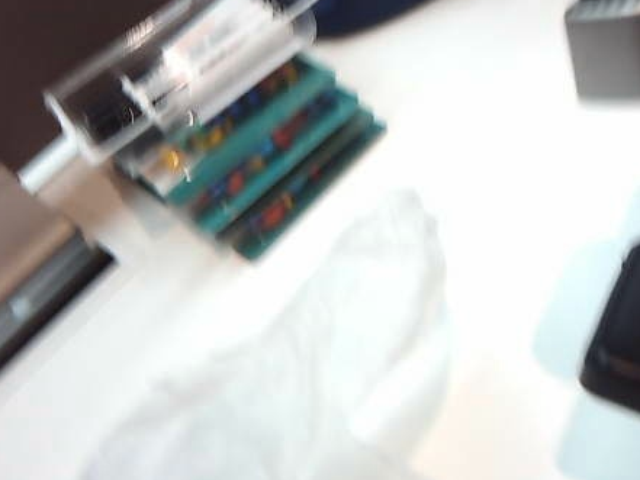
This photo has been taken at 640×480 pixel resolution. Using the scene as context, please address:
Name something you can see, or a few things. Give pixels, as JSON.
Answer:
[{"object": "clear case", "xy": [189, 47]}]

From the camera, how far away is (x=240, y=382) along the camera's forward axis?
357 mm

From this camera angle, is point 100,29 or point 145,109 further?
point 100,29

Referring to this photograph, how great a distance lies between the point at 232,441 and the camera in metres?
0.336

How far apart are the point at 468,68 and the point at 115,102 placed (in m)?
0.231

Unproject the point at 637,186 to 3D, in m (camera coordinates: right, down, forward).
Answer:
(0.165, -0.028, 0.329)

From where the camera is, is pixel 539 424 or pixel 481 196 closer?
pixel 539 424

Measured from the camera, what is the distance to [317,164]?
424 millimetres

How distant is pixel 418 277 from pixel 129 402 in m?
0.218

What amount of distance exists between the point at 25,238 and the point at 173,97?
0.170m

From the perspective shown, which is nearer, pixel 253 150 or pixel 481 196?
pixel 481 196

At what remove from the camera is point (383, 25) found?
50.6 cm

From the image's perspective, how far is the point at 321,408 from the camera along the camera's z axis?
0.325 meters

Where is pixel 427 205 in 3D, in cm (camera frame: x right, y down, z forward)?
(6.2, -2.0, 37.9)

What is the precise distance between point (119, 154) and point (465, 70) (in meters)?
0.226

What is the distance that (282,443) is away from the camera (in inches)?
12.68

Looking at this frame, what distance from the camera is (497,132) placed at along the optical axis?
0.392 metres

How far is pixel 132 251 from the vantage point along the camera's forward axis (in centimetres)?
45.9
